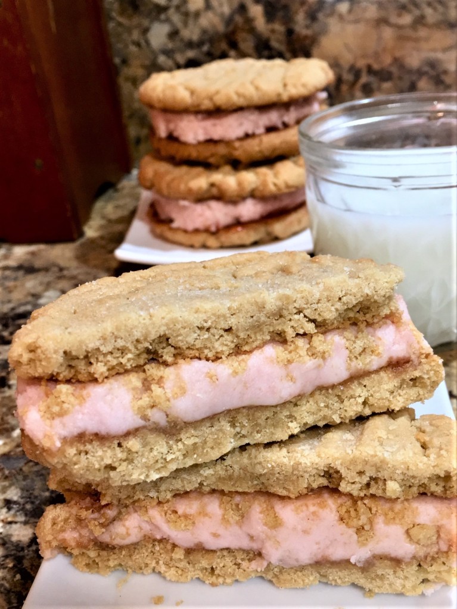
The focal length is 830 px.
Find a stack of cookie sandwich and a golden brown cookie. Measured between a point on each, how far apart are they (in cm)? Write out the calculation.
Stack of cookie sandwich: at (242, 426), depth: about 17.6 cm
Golden brown cookie: at (318, 463), depth: about 17.2 cm
Gap in the image plane: about 1.7 cm
Depth gap = 17.6 - 17.2 = 0.4 cm
Total distance = sqrt(gap in the image plane^2 + depth gap^2) = sqrt(1.7^2 + 0.4^2) = 1.7 cm
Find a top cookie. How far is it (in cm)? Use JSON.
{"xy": [198, 312], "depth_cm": 16.9}
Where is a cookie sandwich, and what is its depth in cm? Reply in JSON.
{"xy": [210, 361], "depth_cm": 17.3}
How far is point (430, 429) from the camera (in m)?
0.177
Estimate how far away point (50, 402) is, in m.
0.167
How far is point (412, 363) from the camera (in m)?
0.182
